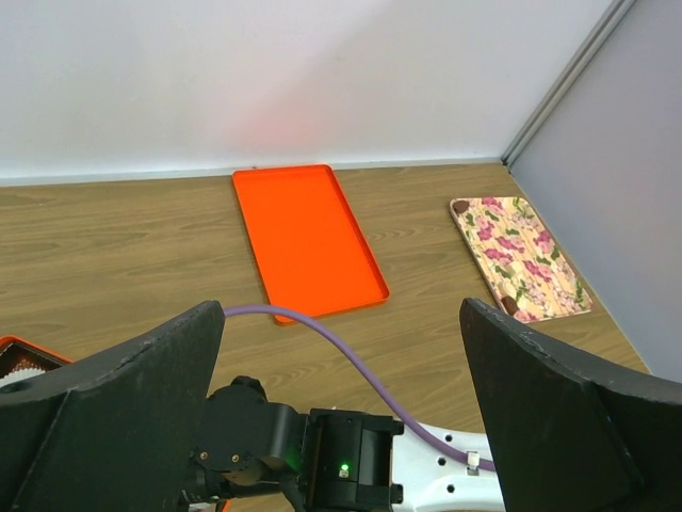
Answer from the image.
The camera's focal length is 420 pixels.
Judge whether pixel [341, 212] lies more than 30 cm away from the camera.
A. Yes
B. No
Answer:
A. Yes
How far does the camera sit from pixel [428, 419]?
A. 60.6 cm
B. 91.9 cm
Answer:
A. 60.6 cm
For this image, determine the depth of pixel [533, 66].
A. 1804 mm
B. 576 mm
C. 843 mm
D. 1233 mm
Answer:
C. 843 mm
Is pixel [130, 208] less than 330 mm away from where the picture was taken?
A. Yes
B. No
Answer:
B. No
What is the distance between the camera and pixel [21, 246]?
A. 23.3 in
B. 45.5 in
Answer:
A. 23.3 in
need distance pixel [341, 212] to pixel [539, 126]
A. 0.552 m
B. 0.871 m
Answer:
A. 0.552 m
